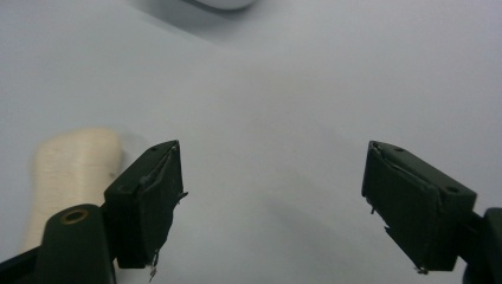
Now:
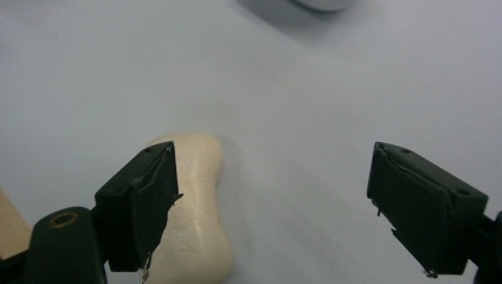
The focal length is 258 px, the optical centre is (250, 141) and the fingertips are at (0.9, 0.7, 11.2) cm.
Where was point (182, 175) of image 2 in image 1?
[64, 165]
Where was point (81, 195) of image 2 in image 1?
out of view
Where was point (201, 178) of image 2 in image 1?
[87, 167]
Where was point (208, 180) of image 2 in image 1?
[97, 169]
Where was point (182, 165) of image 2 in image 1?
[65, 155]
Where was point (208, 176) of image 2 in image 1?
[97, 166]
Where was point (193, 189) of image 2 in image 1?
[76, 178]
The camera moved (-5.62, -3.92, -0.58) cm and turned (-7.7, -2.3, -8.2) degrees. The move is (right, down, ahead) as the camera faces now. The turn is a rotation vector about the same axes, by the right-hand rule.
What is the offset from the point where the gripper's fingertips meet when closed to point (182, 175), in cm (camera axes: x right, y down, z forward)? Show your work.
In image 1: (64, 165)
Lens distortion: small
Corrected for the turn = (64, 165) rotated by (7.7, 2.3, 8.2) degrees = (80, 105)
Shift in x = 80 - 182 = -102 px
Pixels from centre = 80 - 250 = -170 px
Depth = (focal length · move right - pixels from centre · move ahead) / shift = (258 · (-5.62) - (-170) · (-0.58)) / (-102) = (-1449.96 - 98.6) / (-102) = -1548.56 / (-102) = 15.2 cm
Right of the camera = (x - centre x) · depth / focal length = (182 - 250) · 15.2 / 258 = -4.0 cm
Down from the camera = (y - centre y) · depth / focal length = (175 - 141) · 15.2 / 258 = 2.0 cm
Offset = (right, down, depth) - fingertips = (-4.0, 2.0, 15.2) - (0.9, 0.7, 11.2) = (-4.9, 1.3, 4.0) cm
Between the fingers? no
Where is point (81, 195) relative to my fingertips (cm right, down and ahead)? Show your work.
In image 1: out of view, so can't triangulate
Depth by eye ≈ 17.6 cm
Right of the camera ≈ -11.7 cm
Down from the camera ≈ 3.7 cm
Offset = (right, down, depth) - fingertips = (-11.7, 3.7, 17.6) - (0.9, 0.7, 11.2) = (-12.6, 3.0, 6.4) cm
Between the fingers? no
